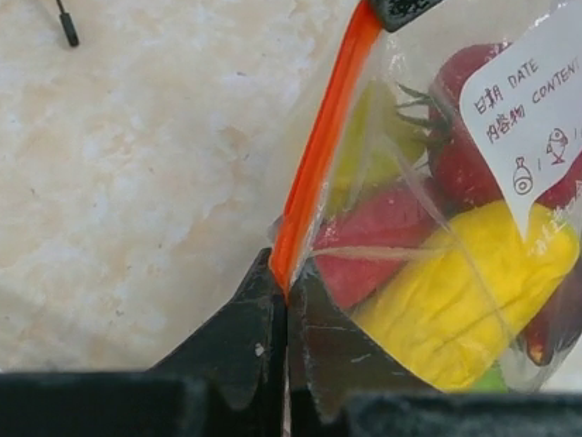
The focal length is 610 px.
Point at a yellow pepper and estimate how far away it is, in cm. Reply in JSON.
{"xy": [447, 316], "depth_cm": 21.1}
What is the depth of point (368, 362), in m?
0.081
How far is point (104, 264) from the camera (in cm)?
35.5
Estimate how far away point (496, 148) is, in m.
0.200
